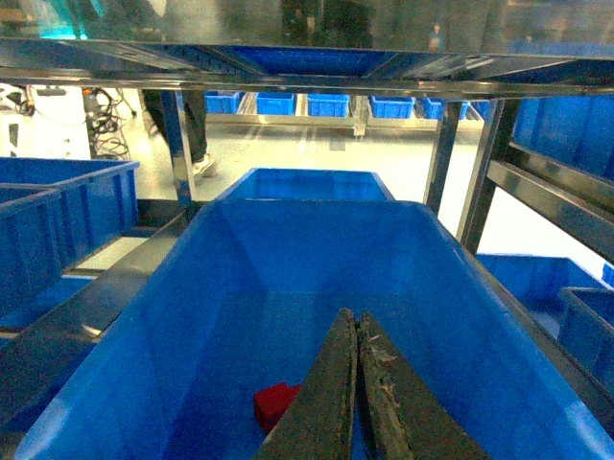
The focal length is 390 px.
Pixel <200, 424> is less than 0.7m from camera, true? Yep
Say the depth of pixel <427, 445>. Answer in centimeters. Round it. 6cm
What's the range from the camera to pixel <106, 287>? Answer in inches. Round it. 25in
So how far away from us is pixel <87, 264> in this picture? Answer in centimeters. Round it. 91cm
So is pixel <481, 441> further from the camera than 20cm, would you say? Yep
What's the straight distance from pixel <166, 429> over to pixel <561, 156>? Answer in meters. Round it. 0.83m
